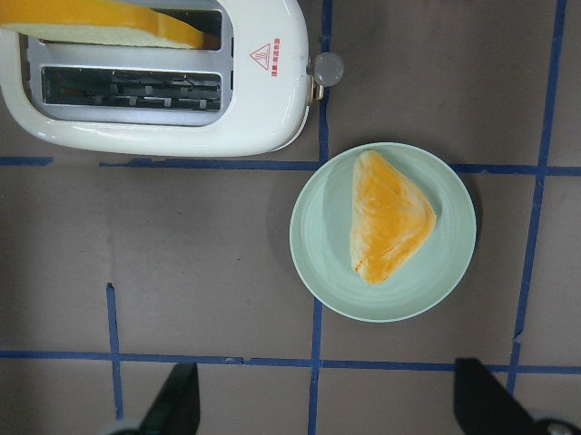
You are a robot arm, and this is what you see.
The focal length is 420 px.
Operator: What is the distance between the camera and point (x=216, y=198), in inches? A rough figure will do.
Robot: about 19in
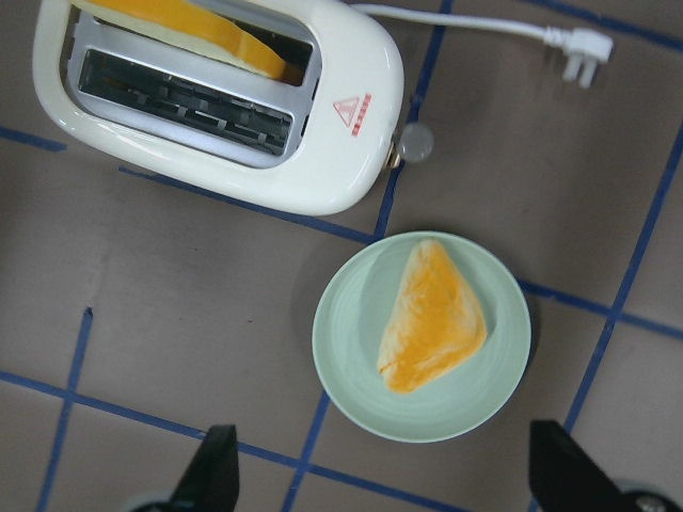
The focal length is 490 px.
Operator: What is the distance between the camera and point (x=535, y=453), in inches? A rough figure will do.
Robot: about 6in
